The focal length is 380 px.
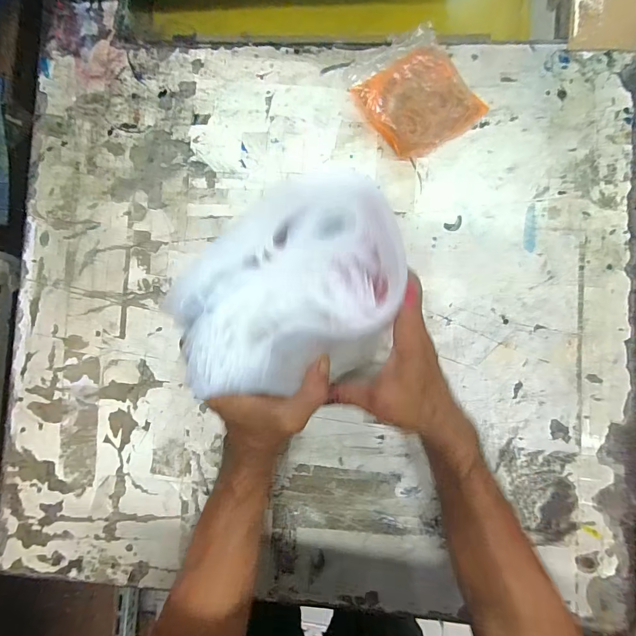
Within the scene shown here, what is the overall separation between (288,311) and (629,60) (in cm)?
49.5

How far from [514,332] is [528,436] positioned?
0.113 meters

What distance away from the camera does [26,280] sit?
0.457 meters

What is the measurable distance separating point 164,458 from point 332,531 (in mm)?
208

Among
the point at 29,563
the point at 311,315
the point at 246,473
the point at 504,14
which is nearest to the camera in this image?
the point at 311,315

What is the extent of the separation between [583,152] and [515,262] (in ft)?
0.456

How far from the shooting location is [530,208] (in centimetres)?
43.6

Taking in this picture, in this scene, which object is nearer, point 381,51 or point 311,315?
point 311,315

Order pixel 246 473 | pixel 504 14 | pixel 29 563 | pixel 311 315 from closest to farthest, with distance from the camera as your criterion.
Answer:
pixel 311 315 → pixel 246 473 → pixel 29 563 → pixel 504 14

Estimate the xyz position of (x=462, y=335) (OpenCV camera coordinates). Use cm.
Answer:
(16.0, 2.1, 43.3)

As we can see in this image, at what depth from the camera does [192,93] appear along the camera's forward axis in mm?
468

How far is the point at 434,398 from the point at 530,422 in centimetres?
18.1

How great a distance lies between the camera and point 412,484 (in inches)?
16.58

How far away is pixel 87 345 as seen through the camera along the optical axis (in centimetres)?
44.8

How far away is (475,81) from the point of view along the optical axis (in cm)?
45.3

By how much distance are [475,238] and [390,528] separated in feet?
1.098

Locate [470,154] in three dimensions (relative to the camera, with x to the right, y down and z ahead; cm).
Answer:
(17.1, -18.2, 44.4)

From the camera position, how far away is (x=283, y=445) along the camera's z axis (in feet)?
1.413

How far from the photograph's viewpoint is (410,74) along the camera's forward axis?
42.5 cm

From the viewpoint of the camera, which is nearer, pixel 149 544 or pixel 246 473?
pixel 246 473

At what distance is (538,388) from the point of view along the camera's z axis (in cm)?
42.1

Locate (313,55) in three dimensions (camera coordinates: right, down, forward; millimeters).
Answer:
(-6, -309, 465)

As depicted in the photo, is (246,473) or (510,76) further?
(510,76)
